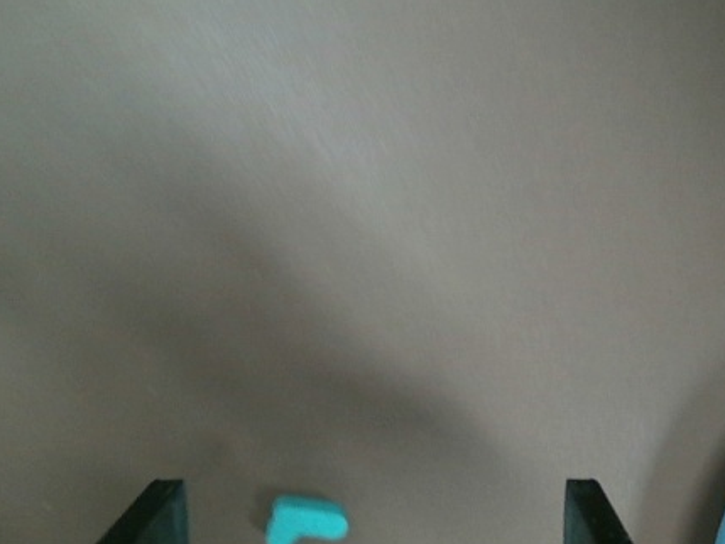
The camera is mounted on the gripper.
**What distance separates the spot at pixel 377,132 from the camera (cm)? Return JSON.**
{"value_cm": 21.9}

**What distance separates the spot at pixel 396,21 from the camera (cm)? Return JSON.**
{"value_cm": 21.4}

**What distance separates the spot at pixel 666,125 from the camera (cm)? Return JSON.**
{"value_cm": 23.3}

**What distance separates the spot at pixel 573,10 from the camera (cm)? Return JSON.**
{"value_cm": 22.1}

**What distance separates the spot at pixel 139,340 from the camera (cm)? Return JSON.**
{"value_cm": 21.9}

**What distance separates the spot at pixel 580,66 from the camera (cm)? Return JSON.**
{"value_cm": 22.5}

